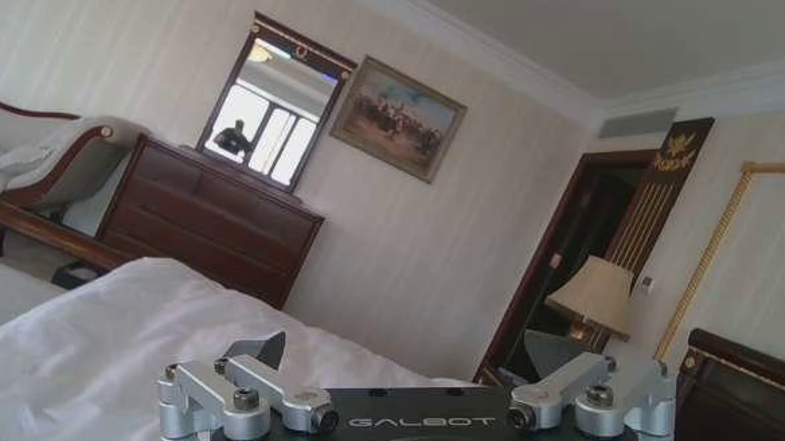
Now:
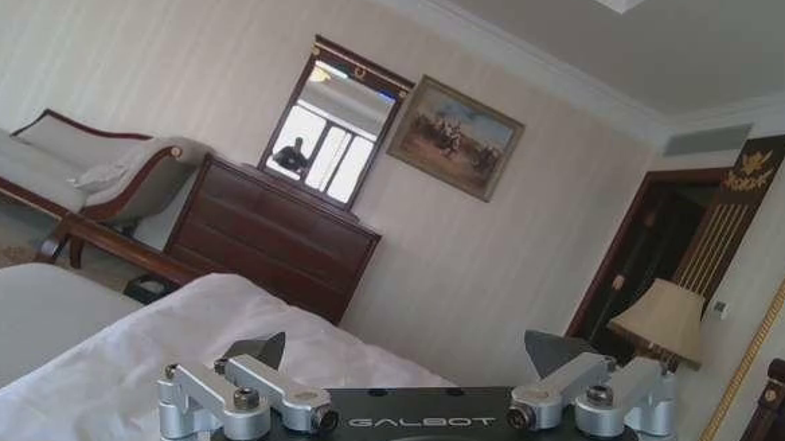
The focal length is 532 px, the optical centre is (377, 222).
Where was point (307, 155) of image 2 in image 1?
[249, 137]
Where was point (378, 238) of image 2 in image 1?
[321, 221]
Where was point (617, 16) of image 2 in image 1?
[554, 0]
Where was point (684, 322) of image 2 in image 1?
[615, 296]
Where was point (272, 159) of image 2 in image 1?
[211, 141]
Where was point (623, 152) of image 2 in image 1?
[560, 134]
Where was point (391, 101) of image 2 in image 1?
[334, 82]
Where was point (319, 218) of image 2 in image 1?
[261, 201]
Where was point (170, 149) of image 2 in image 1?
[99, 130]
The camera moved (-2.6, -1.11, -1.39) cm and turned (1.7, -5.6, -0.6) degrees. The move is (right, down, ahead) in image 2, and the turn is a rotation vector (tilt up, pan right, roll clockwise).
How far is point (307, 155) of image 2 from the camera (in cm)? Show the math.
Match in image 1: (249, 137)
Lens distortion: small
With the camera's turn undone = (249, 137) rotated by (-1.7, 5.6, 0.6) degrees = (304, 153)
Parallax in x = 304 - 307 = -3 px, too small to triangulate
Depth by eye ≈ 357.8 cm
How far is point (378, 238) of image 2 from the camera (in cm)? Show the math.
Match in image 1: (321, 221)
Lens distortion: small
With the camera's turn undone = (321, 221) rotated by (-1.7, 5.6, 0.6) degrees = (373, 236)
Parallax in x = 373 - 378 = -5 px, too small to triangulate
Depth by eye ≈ 320.3 cm
